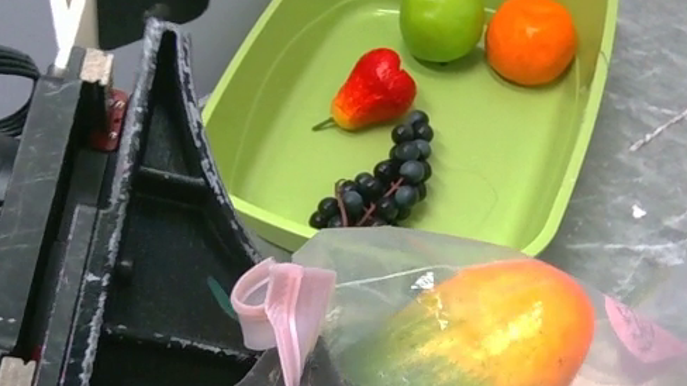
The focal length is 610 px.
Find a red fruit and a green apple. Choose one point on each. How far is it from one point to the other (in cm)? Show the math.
Red fruit: pixel (373, 88), depth ≈ 52.0 cm
Green apple: pixel (442, 16), depth ≈ 53.5 cm
Gap across the image ≈ 9.2 cm
Depth gap = 53.5 - 52.0 = 1.5 cm
Distance = sqrt(gap across the image^2 + depth gap^2) = sqrt(9.2^2 + 1.5^2) = 9.3 cm
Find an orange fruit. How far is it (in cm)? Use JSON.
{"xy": [531, 38], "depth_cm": 53.0}
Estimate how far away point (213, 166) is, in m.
0.148
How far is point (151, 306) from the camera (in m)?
0.144
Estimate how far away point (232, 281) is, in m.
0.153
